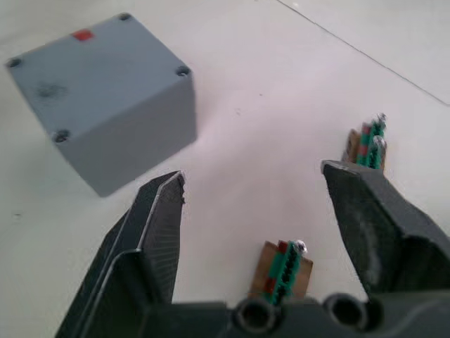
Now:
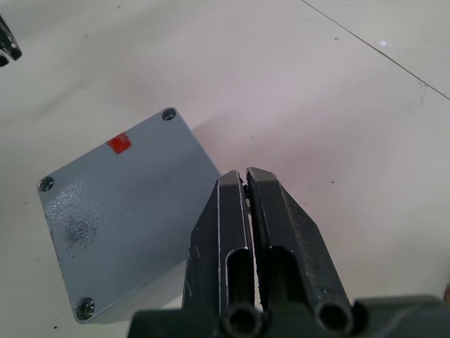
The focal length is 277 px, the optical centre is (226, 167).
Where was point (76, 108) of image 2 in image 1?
[10, 42]
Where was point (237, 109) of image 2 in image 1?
[173, 46]
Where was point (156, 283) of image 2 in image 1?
[112, 121]
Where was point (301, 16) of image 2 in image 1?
out of view
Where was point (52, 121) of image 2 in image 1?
out of view
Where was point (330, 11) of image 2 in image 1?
out of view
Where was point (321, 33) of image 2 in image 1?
out of view
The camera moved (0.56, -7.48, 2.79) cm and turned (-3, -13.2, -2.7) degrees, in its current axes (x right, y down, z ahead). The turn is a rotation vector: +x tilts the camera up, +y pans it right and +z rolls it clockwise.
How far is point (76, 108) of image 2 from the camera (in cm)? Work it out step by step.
In image 1: (10, 42)
Lens distortion: small
Without the rotation = (10, 42) rotated by (3, 13.2, 2.7) degrees = (100, 34)
Shift in y = 34 − 108 = -74 px
Pixels from centre = 34 − 167 = -133 px
Depth = (focal length × move down − pixels from centre × move ahead) ÷ shift = (277 × (-7.48) − (-133) × 2.79) ÷ (-74) = (-2071.96 − (-371.07)) ÷ (-74) = -1700.89 ÷ (-74) = 23.0 cm
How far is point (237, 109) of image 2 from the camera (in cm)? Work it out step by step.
In image 1: (173, 46)
Lens distortion: small
Without the rotation = (173, 46) rotated by (3, 13.2, 2.7) degrees = (243, 29)
Shift in y = 29 − 109 = -80 px
Pixels from centre = 29 − 167 = -138 px
Depth = (focal length × move down − pixels from centre × move ahead) ÷ shift = (277 × (-7.48) − (-138) × 2.79) ÷ (-80) = (-2071.96 − (-385.02)) ÷ (-80) = -1686.94 ÷ (-80) = 21.1 cm
